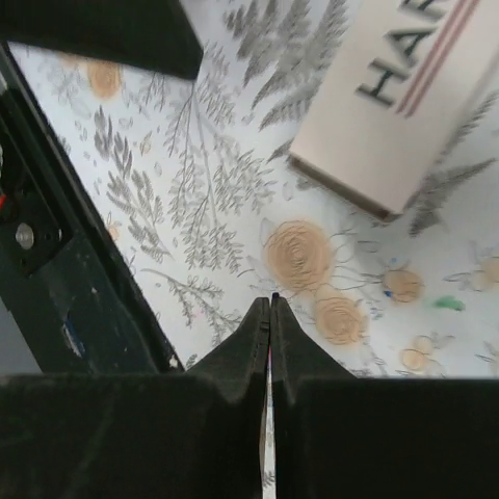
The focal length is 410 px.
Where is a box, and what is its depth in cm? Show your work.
Pixel: (412, 67)
Edges: (343, 44), (465, 116)
Size in pixels = sqrt((465 - 343)**2 + (116 - 44)**2) = 142 px
Real size ~ 5.6 cm
Depth = focal length * real size / size in pixels = 410 * 5.6 / 142 = 16.2 cm
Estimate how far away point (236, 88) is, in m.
0.226
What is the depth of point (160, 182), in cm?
25.8
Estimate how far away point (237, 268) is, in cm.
24.4
